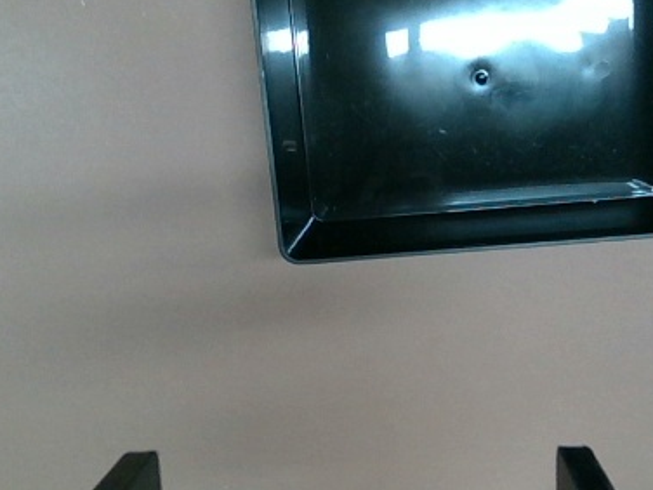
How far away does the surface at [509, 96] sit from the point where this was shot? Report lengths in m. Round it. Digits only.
0.54
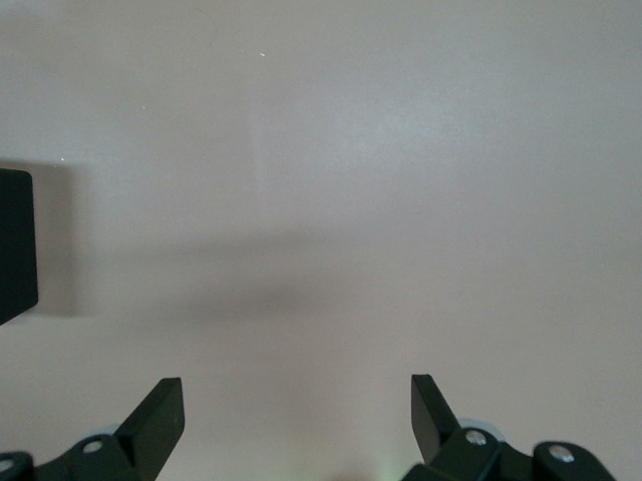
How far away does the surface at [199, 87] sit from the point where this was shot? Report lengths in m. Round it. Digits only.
0.59
